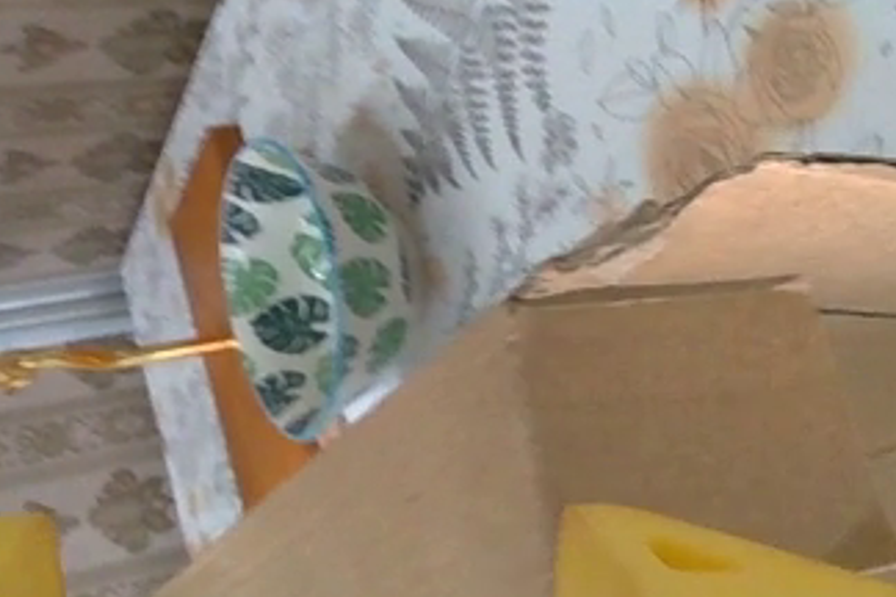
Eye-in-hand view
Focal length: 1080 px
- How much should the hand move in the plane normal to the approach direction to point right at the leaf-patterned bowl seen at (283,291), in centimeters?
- 0.4 cm left, 19.5 cm down
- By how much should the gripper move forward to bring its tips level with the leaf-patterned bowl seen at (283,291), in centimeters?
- 35.0 cm
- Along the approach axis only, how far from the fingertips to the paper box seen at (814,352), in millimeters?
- 45 mm
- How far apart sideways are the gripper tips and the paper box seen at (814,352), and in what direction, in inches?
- 2.6 in right
